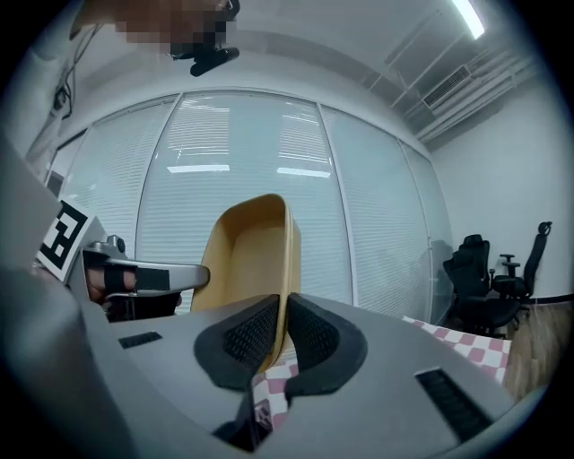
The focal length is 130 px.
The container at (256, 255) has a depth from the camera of 159 mm.
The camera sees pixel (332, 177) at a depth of 751 mm.
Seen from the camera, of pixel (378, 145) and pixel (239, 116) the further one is pixel (378, 145).
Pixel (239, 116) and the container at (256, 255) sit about 943 mm from each other.
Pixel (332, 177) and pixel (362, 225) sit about 333 mm from each other.
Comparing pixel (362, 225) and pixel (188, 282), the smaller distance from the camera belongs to pixel (188, 282).
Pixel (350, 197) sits 747 mm from the camera.
